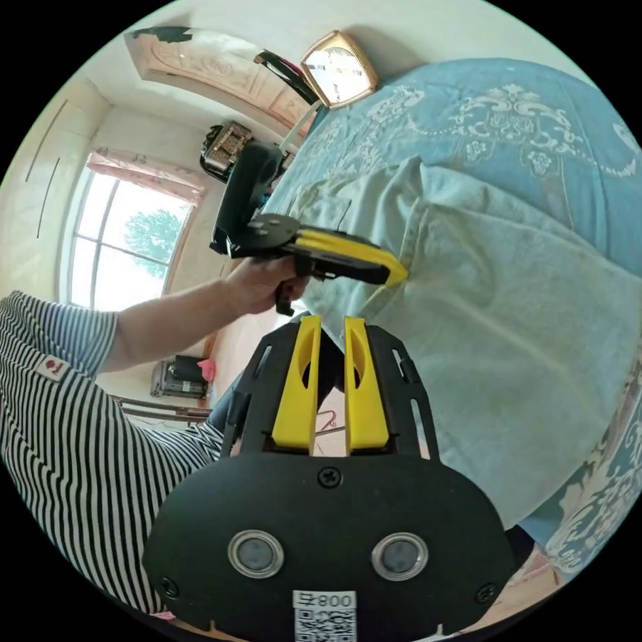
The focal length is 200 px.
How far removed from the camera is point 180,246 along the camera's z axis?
8.971 feet

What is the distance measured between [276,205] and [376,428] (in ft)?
3.457

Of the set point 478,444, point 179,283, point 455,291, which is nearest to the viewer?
point 478,444

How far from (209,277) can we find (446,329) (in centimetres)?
373.7

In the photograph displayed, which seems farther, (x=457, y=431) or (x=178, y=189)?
(x=178, y=189)

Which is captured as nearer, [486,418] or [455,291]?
[486,418]

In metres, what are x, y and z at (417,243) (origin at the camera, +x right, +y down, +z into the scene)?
(0.139, -0.113, 0.260)

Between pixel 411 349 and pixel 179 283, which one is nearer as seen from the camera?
pixel 411 349

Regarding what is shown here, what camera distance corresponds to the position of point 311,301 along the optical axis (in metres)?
0.412

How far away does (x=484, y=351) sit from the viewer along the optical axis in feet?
0.576

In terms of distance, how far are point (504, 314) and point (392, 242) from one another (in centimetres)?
19.6

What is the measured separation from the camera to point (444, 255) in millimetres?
229

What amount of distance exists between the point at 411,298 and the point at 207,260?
3667mm

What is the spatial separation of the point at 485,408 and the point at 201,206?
3.691m

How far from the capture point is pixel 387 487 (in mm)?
40

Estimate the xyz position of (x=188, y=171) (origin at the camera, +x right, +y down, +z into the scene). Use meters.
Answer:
(-2.012, -2.212, 2.130)

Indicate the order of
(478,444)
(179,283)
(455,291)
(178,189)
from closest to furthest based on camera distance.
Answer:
(478,444) → (455,291) → (178,189) → (179,283)

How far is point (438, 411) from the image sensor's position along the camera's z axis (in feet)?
0.637

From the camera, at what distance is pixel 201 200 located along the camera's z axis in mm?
2504

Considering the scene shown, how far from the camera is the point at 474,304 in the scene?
0.635 ft

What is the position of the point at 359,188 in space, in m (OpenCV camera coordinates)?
(0.084, -0.298, 0.393)

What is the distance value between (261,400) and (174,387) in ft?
14.235

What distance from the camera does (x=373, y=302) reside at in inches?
12.05
